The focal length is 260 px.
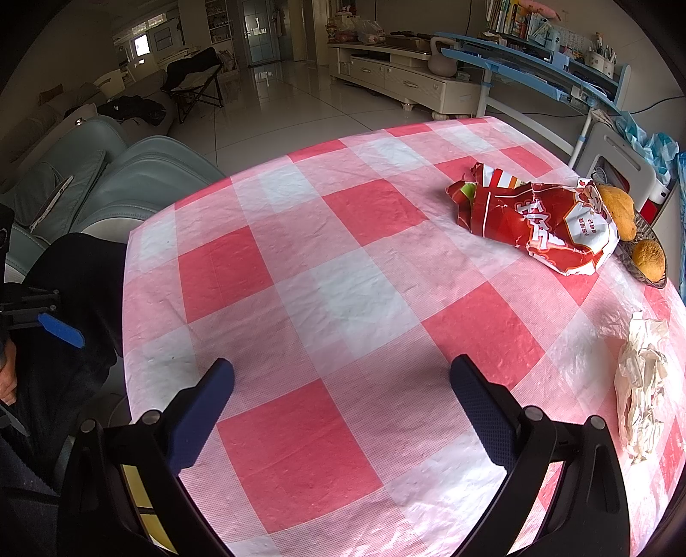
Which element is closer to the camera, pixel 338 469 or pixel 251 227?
pixel 338 469

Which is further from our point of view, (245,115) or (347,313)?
(245,115)

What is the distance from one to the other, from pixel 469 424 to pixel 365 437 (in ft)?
0.16

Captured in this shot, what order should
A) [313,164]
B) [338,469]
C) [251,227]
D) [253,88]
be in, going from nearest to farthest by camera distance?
[338,469]
[251,227]
[313,164]
[253,88]

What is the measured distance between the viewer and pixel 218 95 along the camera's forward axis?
1.95 meters

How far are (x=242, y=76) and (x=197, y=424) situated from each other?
425.6cm

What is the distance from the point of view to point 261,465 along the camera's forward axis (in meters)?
0.09

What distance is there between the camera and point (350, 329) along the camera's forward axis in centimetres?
12.7

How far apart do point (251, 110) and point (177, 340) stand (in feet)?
6.89

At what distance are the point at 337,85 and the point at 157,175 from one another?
2.18m

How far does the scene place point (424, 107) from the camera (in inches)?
53.70

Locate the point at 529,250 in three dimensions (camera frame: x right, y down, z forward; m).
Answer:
(0.116, -0.024, 0.133)

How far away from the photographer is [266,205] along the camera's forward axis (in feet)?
0.59

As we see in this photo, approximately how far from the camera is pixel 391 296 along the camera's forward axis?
0.14m

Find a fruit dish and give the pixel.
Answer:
(643, 257)

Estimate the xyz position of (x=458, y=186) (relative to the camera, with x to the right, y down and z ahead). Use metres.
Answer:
(0.078, -0.069, 0.156)

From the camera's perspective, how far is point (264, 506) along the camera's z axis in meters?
0.08

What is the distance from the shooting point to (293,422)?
102 mm
